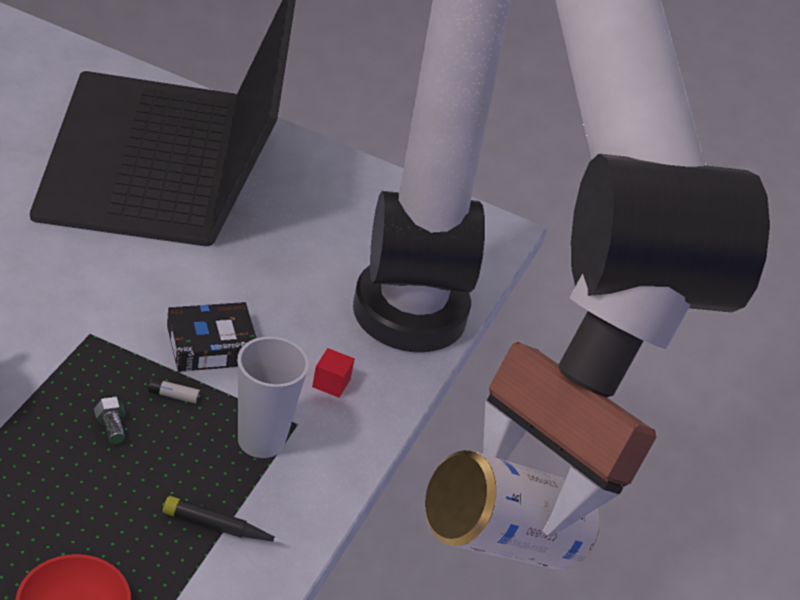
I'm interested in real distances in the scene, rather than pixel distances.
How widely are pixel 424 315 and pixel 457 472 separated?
0.563 m

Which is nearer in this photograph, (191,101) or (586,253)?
(586,253)

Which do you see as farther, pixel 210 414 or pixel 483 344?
pixel 483 344

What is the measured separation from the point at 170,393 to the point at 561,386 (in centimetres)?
54.5

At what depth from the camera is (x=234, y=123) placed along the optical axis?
1.703 metres

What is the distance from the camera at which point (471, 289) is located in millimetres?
1463

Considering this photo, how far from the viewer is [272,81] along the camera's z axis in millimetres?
1524

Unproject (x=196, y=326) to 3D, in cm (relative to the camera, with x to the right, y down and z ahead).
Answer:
(-21.3, 2.8, 142.7)

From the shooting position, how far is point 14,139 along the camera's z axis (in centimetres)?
165.8

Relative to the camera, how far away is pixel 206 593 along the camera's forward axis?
1.217 metres

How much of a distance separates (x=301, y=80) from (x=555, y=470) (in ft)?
4.239

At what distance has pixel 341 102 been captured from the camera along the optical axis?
3.277 metres

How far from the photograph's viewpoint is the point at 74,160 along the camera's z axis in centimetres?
162.7

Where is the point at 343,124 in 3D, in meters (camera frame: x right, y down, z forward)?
(-0.133, -0.413, 3.210)

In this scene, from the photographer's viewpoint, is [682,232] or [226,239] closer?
[682,232]

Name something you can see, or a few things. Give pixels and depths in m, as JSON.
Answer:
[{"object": "battery", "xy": [174, 391], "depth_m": 1.375}, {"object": "marker", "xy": [215, 520], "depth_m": 1.259}]

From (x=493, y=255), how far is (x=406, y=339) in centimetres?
22.1

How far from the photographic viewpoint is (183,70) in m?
3.266
